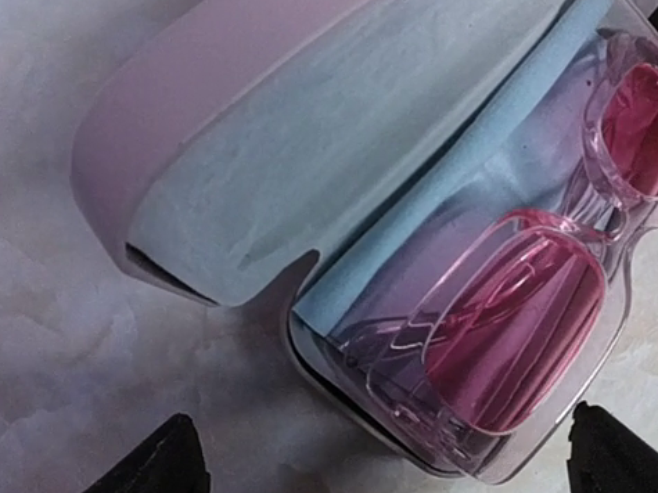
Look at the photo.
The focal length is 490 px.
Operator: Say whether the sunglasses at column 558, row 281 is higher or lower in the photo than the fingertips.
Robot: higher
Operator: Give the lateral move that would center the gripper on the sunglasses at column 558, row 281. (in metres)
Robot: right 0.041
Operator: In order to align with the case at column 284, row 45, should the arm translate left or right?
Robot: left
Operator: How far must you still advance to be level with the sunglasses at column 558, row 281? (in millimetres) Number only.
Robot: 28
